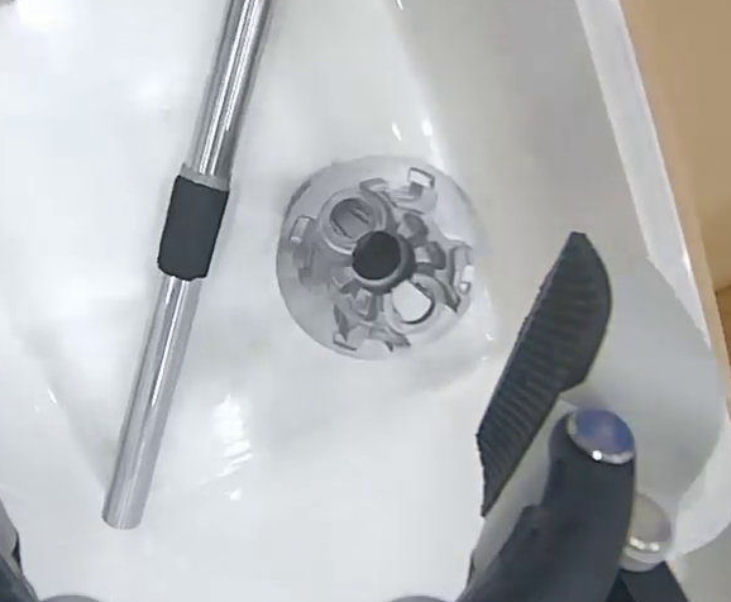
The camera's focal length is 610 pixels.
Would you say the spot at pixel 445,563 is behind the black sleeve seen at 202,194, depth-wise, from the camera's view? True or false? true
How far is the black sleeve seen at 202,194 from the spot at pixel 129,249 in cm? around 3.9 centimeters
How far away from the viewer does the finned round casting seen at 380,275 sit in cm? around 19.3 centimeters
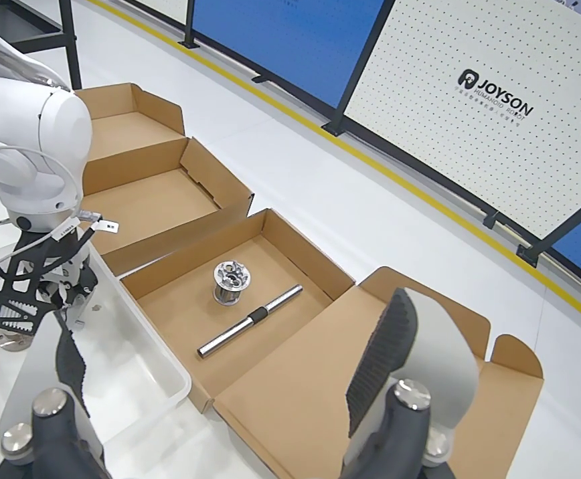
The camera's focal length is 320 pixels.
Would you say the spot at pixel 567,160 is behind the glossy white plastic tray seen at 134,360, depth-wise, from the camera's view? True or false? true
How far is the spot at pixel 298,413 from the glossy white plastic tray seen at 134,360 in cm? around 22.4 centimeters
How far away from the viewer does the spot at pixel 167,459 sit in cm? around 33.9 centimeters
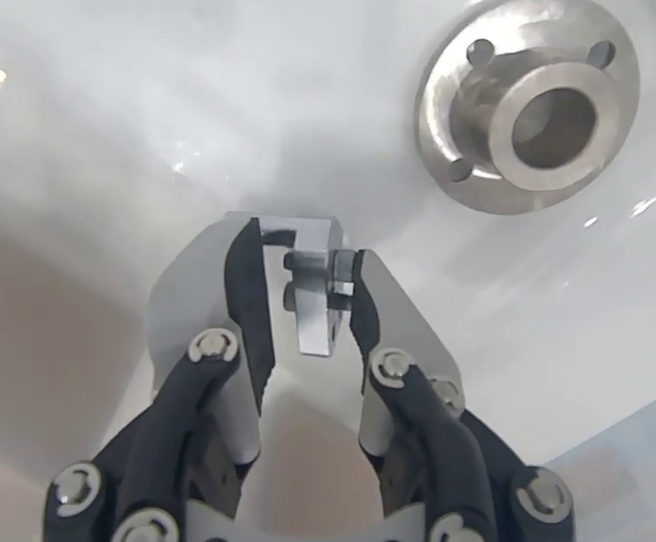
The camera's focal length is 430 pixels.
How far is the spot at pixel 138,179 from the small machined metal block seen at 315,322 in cm? around 7.0 centimeters
How far away from the viewer does the small machined metal block seen at 315,322 sit in cm? around 13.1 centimeters
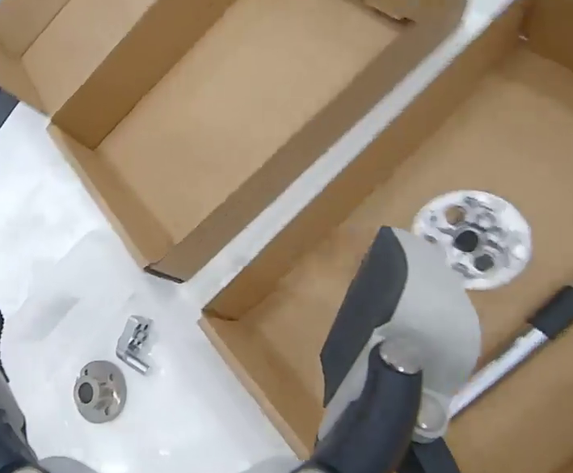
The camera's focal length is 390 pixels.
How far is the small angled metal bracket seen at 137,344 from the spot at pixel 61,112 in cm? around 24.4 centimeters
How far away from the viewer does the black sleeve seen at 562,313 sit in cm? around 28.3 centimeters
